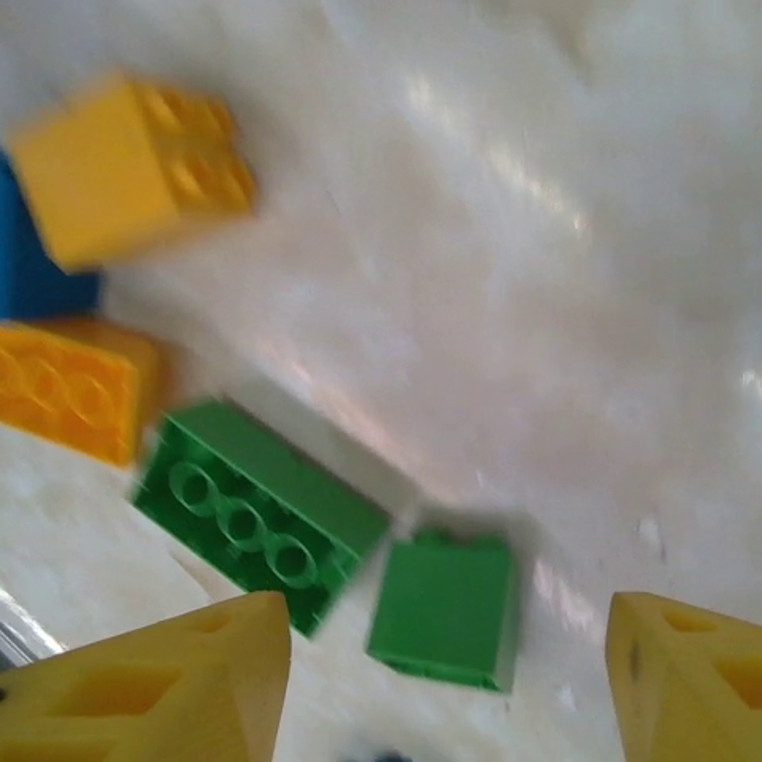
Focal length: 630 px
(1) Which side of the green lego near <224, 484>, left or right, should a spoon go if it must sit between the green lego near <224, 484> and the orange-yellow brick near <72, 381> in the picture?
Solution: left
(2) Is the list [the green lego near <224, 484>, the orange-yellow brick near <72, 381>] already sorted by image x from smallest to largest, with x growing rightward?
Solution: no
